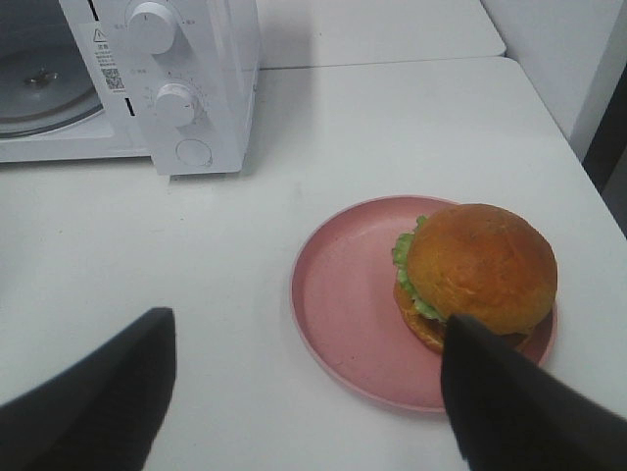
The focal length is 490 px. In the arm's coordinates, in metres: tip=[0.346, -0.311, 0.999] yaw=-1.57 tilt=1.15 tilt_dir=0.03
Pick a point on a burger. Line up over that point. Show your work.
Burger: pixel (480, 270)
Spot straight below the gripper: below the picture
Offset right in the picture ≈ 0.107 m
Offset up in the picture ≈ 0.140 m
Picture right, in the arm's axes = (cos(yaw), sin(yaw)) = (cos(-1.57), sin(-1.57)) = (0.001, -1.000)
Picture up, in the arm's axes = (-sin(yaw), cos(yaw)) = (1.000, 0.001)
Move = offset right × picture right + offset up × picture up = 0.107 × (0.001, -1.000) + 0.140 × (1.000, 0.001) = (0.140, -0.107) m
Goal = tip + move = (0.346, -0.311) + (0.140, -0.107) = (0.486, -0.418) m
Length of the move = √(0.140² + (-0.107)²) = 0.176 m
Lined up before the move (within 0.02 m)? 0.176 ≥ 0.02, so no
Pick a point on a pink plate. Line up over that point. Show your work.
Pink plate: pixel (343, 305)
Spot straight below the gripper: below the picture
Offset right in the picture ≈ 0.019 m
Offset up in the picture ≈ 0.176 m
Picture right, in the arm's axes = (cos(yaw), sin(yaw)) = (cos(-1.57), sin(-1.57)) = (0.001, -1.000)
Picture up, in the arm's axes = (-sin(yaw), cos(yaw)) = (1.000, 0.001)
Move = offset right × picture right + offset up × picture up = 0.019 × (0.001, -1.000) + 0.176 × (1.000, 0.001) = (0.176, -0.019) m
Goal = tip + move = (0.346, -0.311) + (0.176, -0.019) = (0.522, -0.330) m
Length of the move = √(0.176² + (-0.019)²) = 0.177 m
Lined up before the move (within 0.02 m)? 0.177 ≥ 0.02, so no
